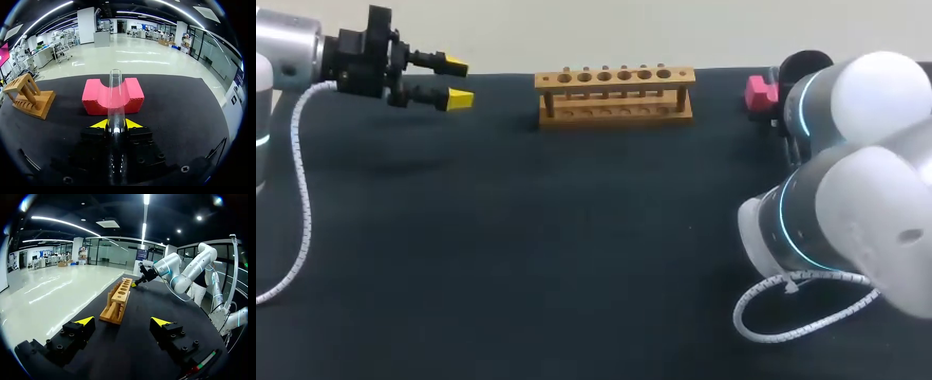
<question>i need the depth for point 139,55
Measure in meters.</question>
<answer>2.5 meters</answer>
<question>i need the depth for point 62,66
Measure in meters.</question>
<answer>2.1 meters</answer>
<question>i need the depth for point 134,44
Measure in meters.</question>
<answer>3.6 meters</answer>
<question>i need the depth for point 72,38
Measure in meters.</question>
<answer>3.6 meters</answer>
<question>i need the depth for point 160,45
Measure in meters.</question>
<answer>4.0 meters</answer>
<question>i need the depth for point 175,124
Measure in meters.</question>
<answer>0.1 meters</answer>
